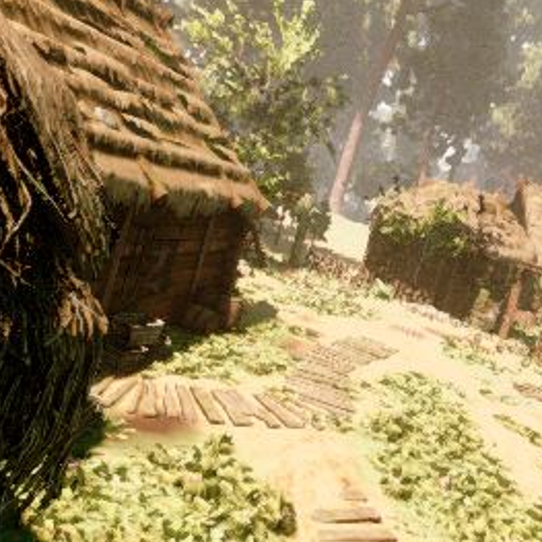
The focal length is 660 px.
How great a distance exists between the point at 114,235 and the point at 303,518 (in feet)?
25.8

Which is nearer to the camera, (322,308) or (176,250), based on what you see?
(176,250)

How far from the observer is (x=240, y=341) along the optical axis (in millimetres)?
16632

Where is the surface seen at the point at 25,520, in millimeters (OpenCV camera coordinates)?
(-2533, 2598, 7342)

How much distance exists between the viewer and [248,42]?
37958 millimetres

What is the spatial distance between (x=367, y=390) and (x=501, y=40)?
6891 centimetres

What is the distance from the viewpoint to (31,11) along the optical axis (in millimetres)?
11818

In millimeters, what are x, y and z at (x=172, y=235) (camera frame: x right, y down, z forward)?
(-2161, -827, 15129)

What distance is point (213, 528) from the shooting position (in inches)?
325

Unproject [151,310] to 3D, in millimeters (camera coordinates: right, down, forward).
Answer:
(-2644, 849, 15389)

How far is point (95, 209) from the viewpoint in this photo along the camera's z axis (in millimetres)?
2323

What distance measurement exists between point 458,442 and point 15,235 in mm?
13108

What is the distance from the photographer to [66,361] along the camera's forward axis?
2.14 metres

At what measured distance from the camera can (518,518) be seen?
37.6 feet

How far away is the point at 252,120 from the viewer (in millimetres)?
39275

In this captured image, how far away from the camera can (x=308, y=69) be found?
74.3 m

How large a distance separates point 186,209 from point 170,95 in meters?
3.25

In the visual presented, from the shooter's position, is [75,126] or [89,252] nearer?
[89,252]

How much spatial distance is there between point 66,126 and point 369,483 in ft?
32.7

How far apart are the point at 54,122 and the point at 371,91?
7069 centimetres

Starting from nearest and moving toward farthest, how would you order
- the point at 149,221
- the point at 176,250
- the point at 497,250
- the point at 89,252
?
the point at 89,252, the point at 149,221, the point at 176,250, the point at 497,250

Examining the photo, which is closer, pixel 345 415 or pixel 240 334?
pixel 345 415

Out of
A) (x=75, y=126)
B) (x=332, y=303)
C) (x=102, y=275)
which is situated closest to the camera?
(x=75, y=126)
